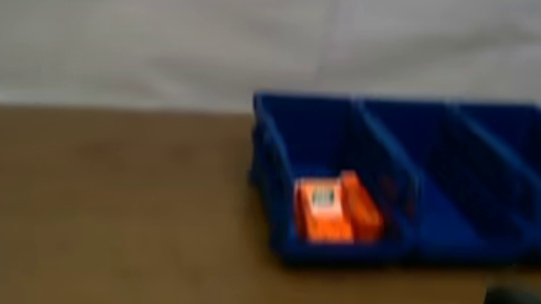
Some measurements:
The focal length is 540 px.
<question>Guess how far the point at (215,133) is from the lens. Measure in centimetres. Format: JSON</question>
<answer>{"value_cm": 59}</answer>
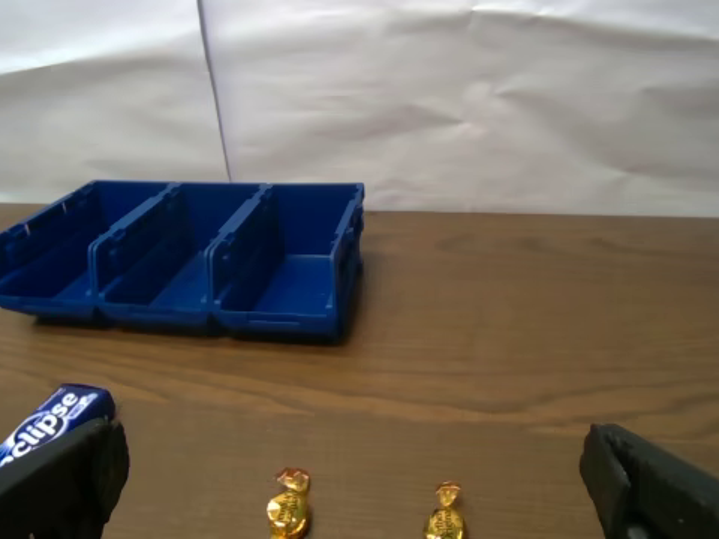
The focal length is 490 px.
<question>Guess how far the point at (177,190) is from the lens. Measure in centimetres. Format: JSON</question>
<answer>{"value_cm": 49}</answer>
